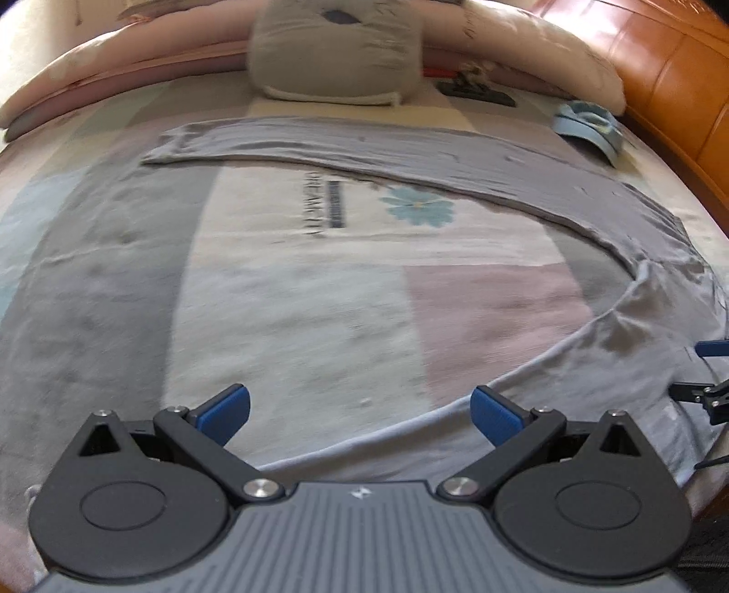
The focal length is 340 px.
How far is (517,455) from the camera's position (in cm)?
7.1

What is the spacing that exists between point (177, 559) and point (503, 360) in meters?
0.228

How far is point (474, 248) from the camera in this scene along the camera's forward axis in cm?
29.1

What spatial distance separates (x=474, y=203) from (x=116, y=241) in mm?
367

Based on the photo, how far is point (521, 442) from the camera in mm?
76

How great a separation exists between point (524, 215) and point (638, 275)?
15.1cm

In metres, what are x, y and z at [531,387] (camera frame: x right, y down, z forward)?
(0.116, 0.054, 0.207)

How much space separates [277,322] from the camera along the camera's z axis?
22.8 cm

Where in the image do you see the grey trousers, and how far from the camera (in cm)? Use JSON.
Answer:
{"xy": [615, 356], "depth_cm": 22.8}

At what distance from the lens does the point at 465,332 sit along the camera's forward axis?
0.236m

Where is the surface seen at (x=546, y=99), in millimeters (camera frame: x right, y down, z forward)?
(486, -544, 669)

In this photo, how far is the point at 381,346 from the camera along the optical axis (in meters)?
0.224

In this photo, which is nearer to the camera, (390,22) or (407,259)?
(407,259)

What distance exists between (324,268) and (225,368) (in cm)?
10.6

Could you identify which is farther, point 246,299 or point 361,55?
point 361,55

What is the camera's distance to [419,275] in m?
0.266

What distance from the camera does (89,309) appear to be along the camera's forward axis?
217 mm

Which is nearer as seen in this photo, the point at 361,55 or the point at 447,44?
the point at 361,55
